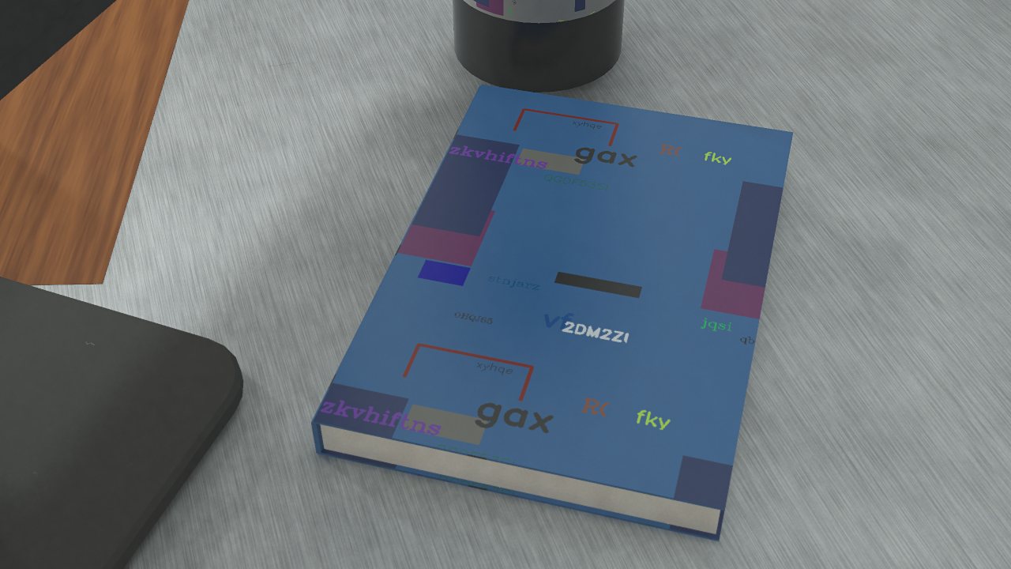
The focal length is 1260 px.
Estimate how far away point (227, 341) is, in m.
0.508
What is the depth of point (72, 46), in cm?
66.4
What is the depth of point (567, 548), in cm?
43.5
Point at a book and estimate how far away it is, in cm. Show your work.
Pixel: (571, 311)
Opposite edges: (390, 267), (756, 336)
Span in the image = sqrt((756 - 390)**2 + (336 - 267)**2) = 372 px
Real span ~ 14.8 cm
Depth = focal length * real span / span in the image = 1260 * 14.8 / 372 = 50.1 cm
